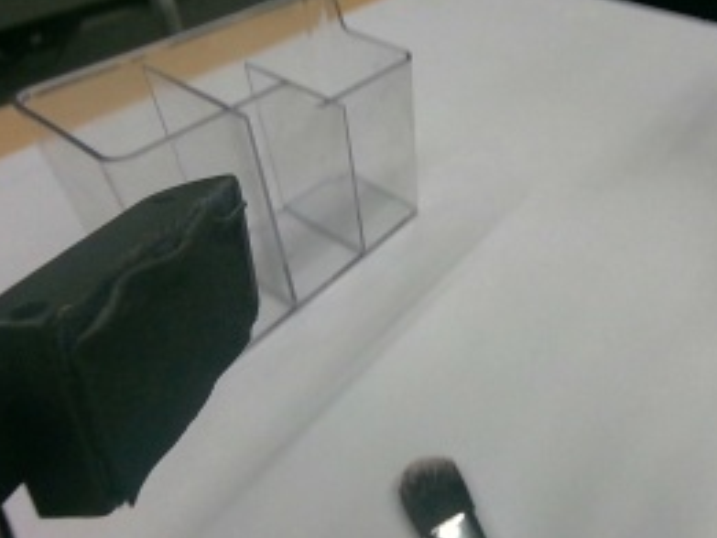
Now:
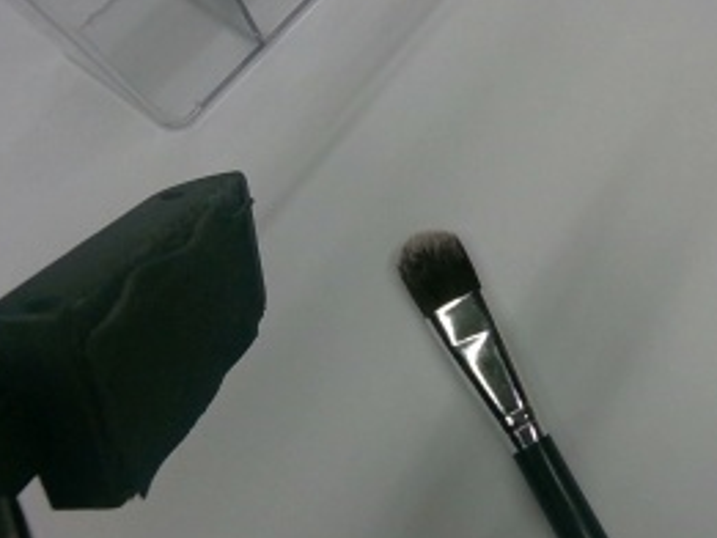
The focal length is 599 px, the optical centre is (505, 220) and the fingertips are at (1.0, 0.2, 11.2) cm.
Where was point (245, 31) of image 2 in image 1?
[285, 298]
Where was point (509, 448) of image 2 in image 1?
out of view
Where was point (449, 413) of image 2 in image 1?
out of view
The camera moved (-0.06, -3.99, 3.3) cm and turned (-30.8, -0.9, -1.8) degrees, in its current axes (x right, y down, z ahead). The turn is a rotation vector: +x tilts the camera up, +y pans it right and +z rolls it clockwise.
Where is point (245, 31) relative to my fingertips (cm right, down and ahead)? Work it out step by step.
Match in image 1: (285, 298)
Lens distortion: small
Corrected for the turn = (285, 298) rotated by (30.8, 0.9, 1.8) degrees = (281, -46)
Shift in y = -46 - 31 = -77 px
Pixels from centre = -46 - 220 = -266 px
Depth = (focal length * move down - pixels from centre * move ahead) / shift = (599 * (-3.99) - (-266) * 3.3) / (-77) = (-2390.01 - (-877.8)) / (-77) = -1512.21 / (-77) = 19.6 cm
Right of the camera = (x - centre x) * depth / focal length = (245 - 505) * 19.6 / 599 = -8.5 cm
Down from the camera = (y - centre y) * depth / focal length = (31 - 220) * 19.6 / 599 = -6.2 cm
From the fingertips = (right, down, depth) - fingertips = (-8.5, -6.2, 19.6) - (1.0, 0.2, 11.2) = (-9.5, -6.4, 8.4) cm
Between the fingers? no
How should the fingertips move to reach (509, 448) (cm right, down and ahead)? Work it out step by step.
Match in image 1: out of view, so can't triangulate
Depth: about 17.0 cm
Right of the camera = (x - centre x) * depth / focal length = (509 - 505) * 17.0 / 599 = 0.1 cm
Down from the camera = (y - centre y) * depth / focal length = (448 - 220) * 17.0 / 599 = 6.5 cm
From the fingertips = (right, down, depth) - fingertips = (0.1, 6.5, 17.0) - (1.0, 0.2, 11.2) = (-0.9, 6.3, 5.8) cm
Between the fingers? no
